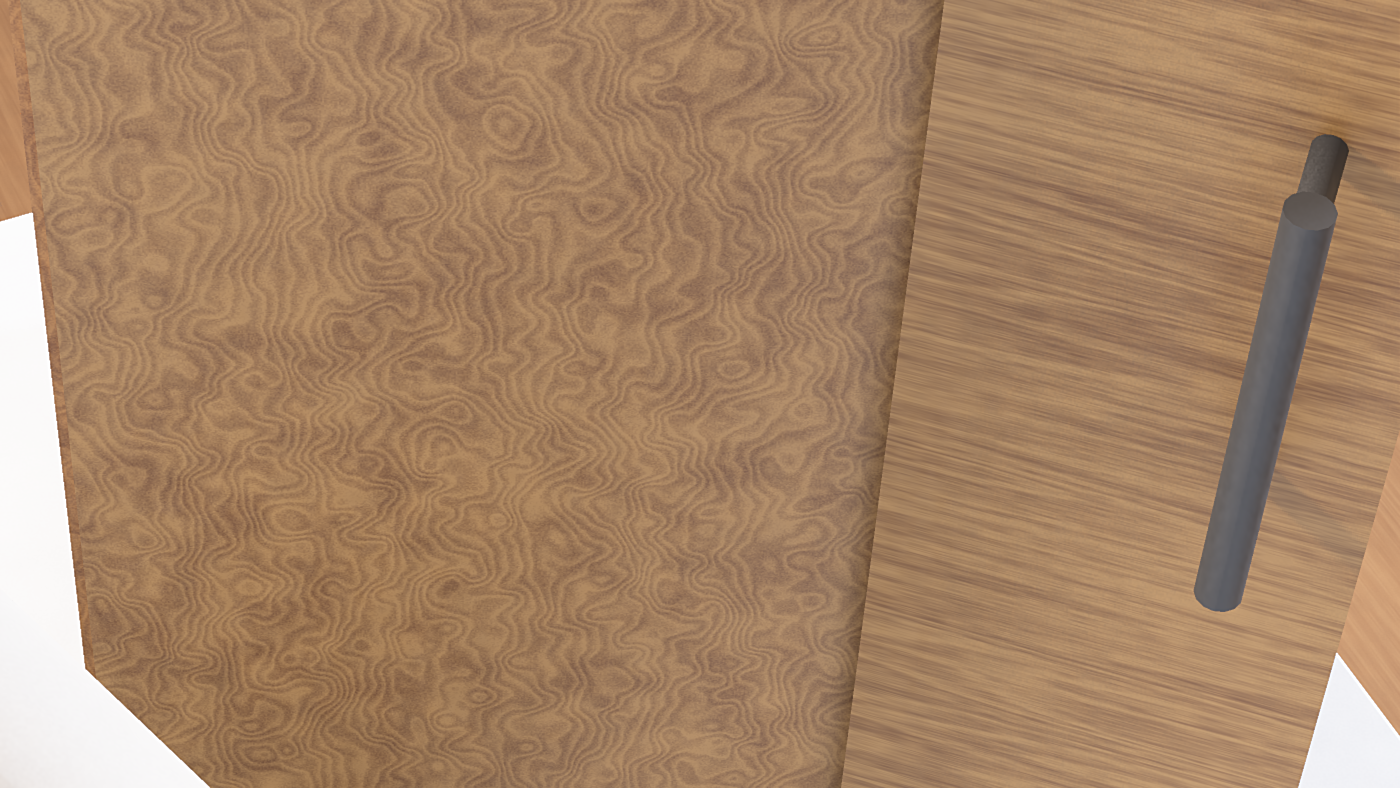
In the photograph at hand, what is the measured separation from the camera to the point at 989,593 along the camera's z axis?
888 millimetres

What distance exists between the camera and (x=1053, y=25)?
2.485ft

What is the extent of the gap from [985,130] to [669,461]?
0.433ft

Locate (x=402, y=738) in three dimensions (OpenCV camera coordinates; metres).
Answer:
(-0.076, 0.088, 0.944)

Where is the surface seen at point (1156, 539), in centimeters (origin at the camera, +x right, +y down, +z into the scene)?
(10.6, 3.4, 85.7)

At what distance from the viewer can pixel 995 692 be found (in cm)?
91.4

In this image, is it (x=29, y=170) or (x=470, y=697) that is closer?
(x=29, y=170)

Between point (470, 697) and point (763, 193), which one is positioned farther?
point (470, 697)

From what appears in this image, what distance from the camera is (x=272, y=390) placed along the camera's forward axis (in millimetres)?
845

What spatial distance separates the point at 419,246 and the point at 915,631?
6.82 inches

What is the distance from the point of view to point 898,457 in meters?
0.86

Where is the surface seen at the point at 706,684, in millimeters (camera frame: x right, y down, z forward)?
(2, 73, 935)

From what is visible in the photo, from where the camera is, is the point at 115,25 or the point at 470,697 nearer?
the point at 115,25

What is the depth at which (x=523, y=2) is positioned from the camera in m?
0.76

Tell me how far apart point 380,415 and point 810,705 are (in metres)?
0.15

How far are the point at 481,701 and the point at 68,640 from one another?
0.623ft

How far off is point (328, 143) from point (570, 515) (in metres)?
0.13

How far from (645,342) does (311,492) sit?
0.09 meters

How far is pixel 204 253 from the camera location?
0.81 m

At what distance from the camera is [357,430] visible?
0.86 metres

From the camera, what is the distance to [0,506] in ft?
3.63
